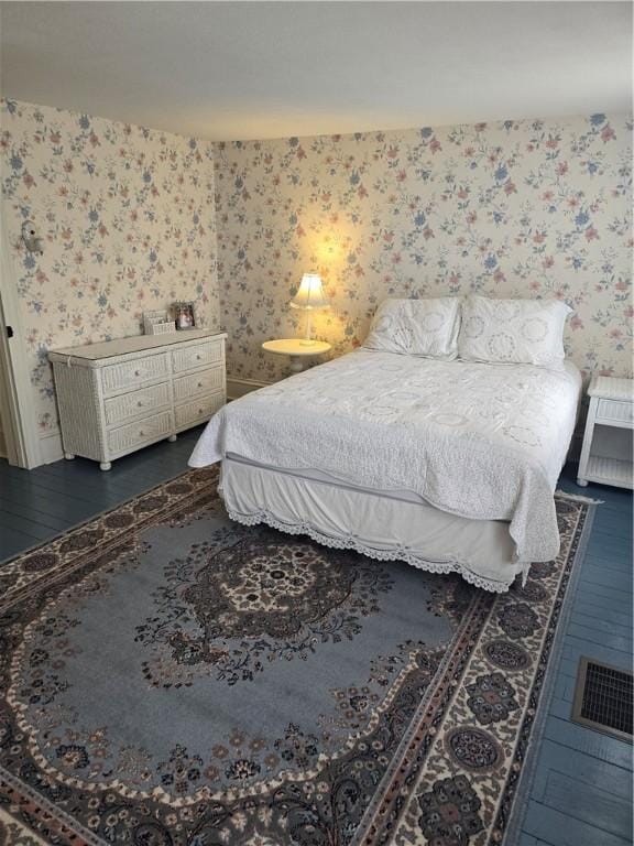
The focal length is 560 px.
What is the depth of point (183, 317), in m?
4.527
